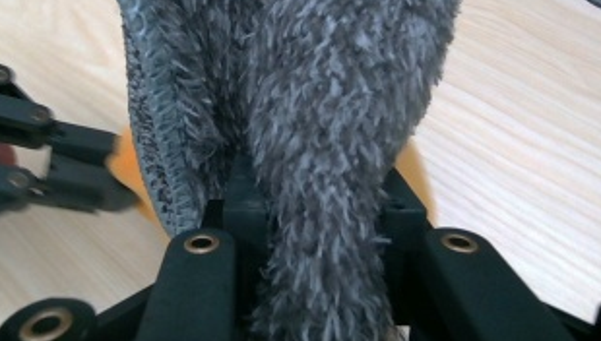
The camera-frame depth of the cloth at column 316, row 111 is 7 cm.
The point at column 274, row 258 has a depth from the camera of 8 cm.
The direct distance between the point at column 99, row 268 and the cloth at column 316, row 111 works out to 20 cm.
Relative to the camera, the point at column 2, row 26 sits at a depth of 30 cm.
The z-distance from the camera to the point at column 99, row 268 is 23 cm.
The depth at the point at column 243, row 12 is 9 cm.
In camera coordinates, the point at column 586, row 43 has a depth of 30 cm.
